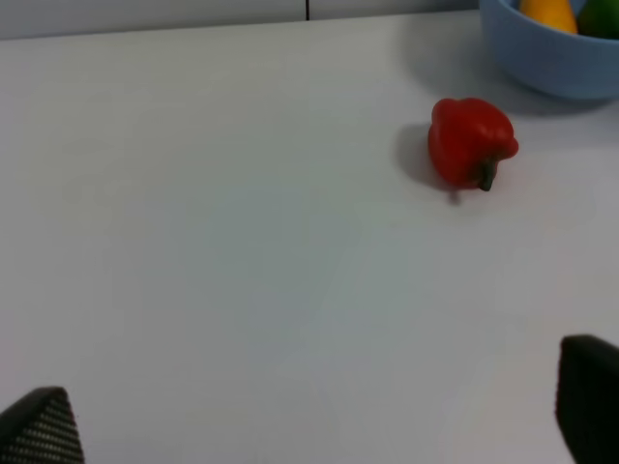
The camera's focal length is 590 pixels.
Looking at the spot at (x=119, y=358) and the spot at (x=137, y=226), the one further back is the spot at (x=137, y=226).
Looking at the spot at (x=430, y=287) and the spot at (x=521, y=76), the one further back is the spot at (x=521, y=76).
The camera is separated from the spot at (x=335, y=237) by 18 inches.
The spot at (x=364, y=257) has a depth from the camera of 18 inches.
